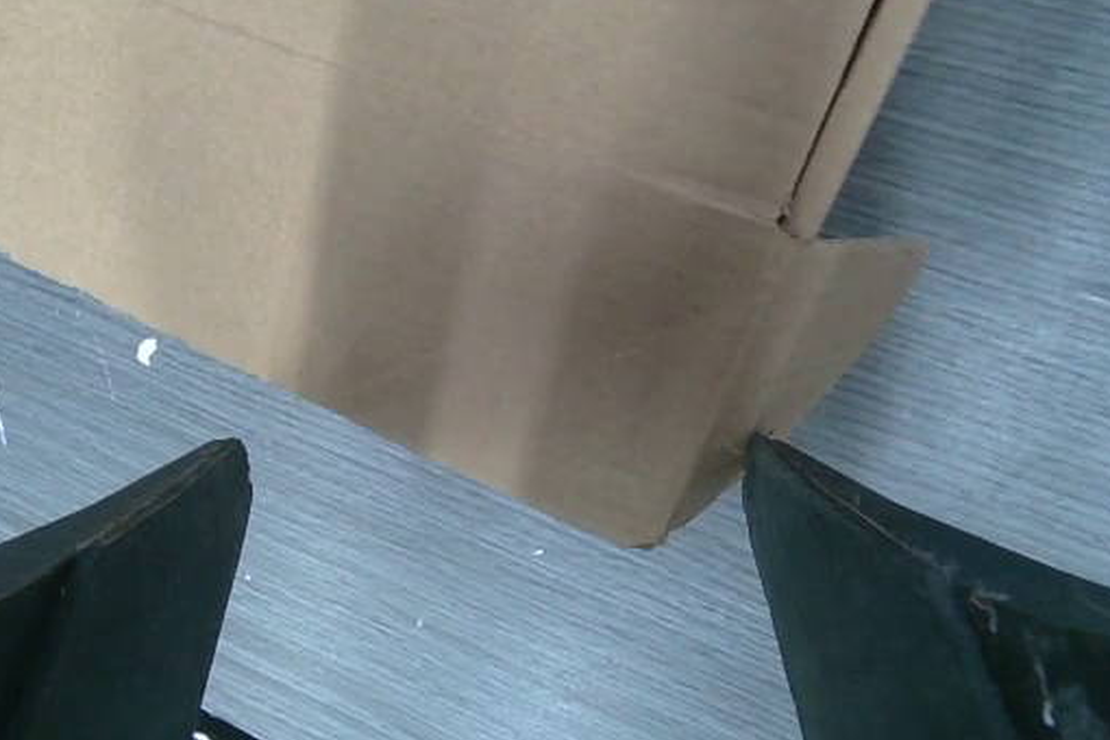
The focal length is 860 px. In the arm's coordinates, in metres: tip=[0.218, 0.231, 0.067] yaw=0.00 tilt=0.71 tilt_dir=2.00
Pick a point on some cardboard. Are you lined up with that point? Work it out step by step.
Cardboard: pixel (460, 122)
Spot straight below the gripper: (487, 451)
Gap right in the picture ≈ 0.001 m
Gap up in the picture ≈ 0.055 m
Picture right, in the arm's axes = (cos(yaw), sin(yaw)) = (cos(0.00), sin(0.00)) = (1.000, 0.000)
Picture up, in the arm's axes = (-sin(yaw), cos(yaw)) = (0.000, 1.000)
Move = gap right * picture right + gap up * picture up = 0.001 * (1.000, 0.000) + 0.055 * (0.000, 1.000) = (0.001, 0.055) m
New position = tip + move = (0.218, 0.231) + (0.001, 0.055) = (0.219, 0.286) m
Length of the move = sqrt(0.001^2 + 0.055^2) = 0.055 m
Lined up (within 0.02 m)? 0.055 >= 0.02, so no
